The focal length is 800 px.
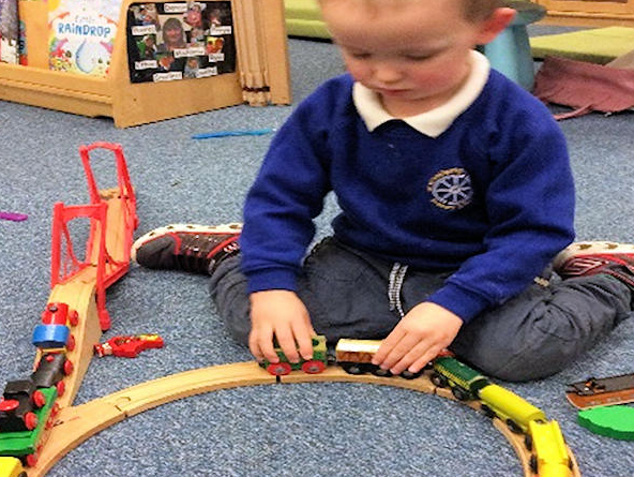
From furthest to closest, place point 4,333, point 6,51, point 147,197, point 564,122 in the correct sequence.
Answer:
point 6,51
point 564,122
point 147,197
point 4,333

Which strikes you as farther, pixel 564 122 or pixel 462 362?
pixel 564 122

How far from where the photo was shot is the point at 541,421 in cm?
67

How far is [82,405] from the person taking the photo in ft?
2.45

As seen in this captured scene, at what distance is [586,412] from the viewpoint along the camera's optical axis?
27.9 inches

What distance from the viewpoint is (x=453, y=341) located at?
80cm

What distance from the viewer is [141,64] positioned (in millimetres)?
1758

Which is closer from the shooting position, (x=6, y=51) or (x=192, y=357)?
(x=192, y=357)

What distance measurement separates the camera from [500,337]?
766mm

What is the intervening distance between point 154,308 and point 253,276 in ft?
0.61

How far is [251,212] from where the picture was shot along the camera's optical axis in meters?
0.85

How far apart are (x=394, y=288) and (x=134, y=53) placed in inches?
43.9

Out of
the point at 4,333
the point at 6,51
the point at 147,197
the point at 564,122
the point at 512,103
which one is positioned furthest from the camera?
the point at 6,51

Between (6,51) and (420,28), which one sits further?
(6,51)

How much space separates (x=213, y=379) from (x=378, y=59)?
0.34 metres

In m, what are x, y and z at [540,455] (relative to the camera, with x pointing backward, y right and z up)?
(-0.62, 0.18, -0.17)

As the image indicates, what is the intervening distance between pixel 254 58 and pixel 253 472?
4.49ft

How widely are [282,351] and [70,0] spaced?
1.40 meters

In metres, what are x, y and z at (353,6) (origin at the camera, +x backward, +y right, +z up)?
(-0.64, 0.03, 0.19)

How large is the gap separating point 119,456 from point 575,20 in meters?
3.26

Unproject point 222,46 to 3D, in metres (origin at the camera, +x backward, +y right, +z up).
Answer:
(-1.88, -0.22, 0.45)

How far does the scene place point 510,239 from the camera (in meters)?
0.76

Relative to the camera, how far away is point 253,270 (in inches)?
32.4
